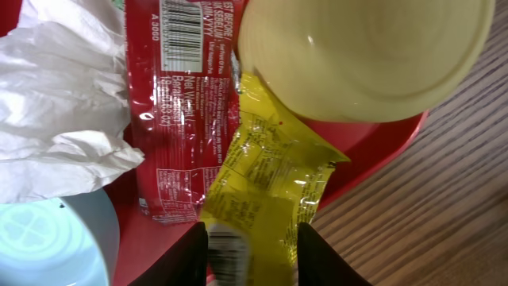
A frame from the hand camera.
Query: Drag the red tray @ (373, 143) horizontally toward the nearest side edge of the frame. Which of its sides is at the front, left or right?
Result: right
Query: In an upside-down mirrored copy of this picture, flipped only top to bottom, which half holds the part of the red tray @ (373, 143): left or right?
Result: right
Query: If the photo were a map with north at the top, would the white tissue @ (66, 153) be south of the red wrapper @ (182, 32)?
Result: yes
